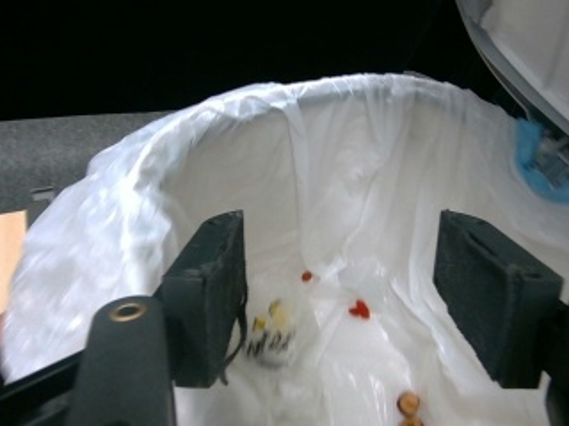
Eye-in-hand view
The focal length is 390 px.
Q1. What's the z-distance of the surface at (296, 196) from the camera in cm? Reply in plain English.
A1. The image puts the surface at (296, 196) at a depth of 24.0cm.

Q2. Which is nearer to the camera, would you say: the surface at (374, 219) or the surface at (292, 125)? Reply in plain English.
A2. Of the surface at (374, 219) and the surface at (292, 125), the one in front from the camera's view is the surface at (292, 125).

Q3. Which one is deeper in the image, the surface at (36, 89) or the surface at (310, 174)? Reply in plain English.
A3. Of the surface at (310, 174) and the surface at (36, 89), the one sitting further away is the surface at (36, 89).

Q4. How far back from the lens is the surface at (127, 36) in cm? Reply in plain English.
A4. The surface at (127, 36) has a depth from the camera of 88.0cm.

Q5. What depth would a depth sensor at the camera report for the surface at (335, 137) in cm? Reply in plain English.
A5. The scene depth at the surface at (335, 137) is 21.8cm.

Q6. Judging from the image, how far is the surface at (292, 125) from the surface at (310, 174) in cm? Reply in plain English.
A6. In the real scene, the surface at (292, 125) and the surface at (310, 174) are separated by 4.4cm, point to point.

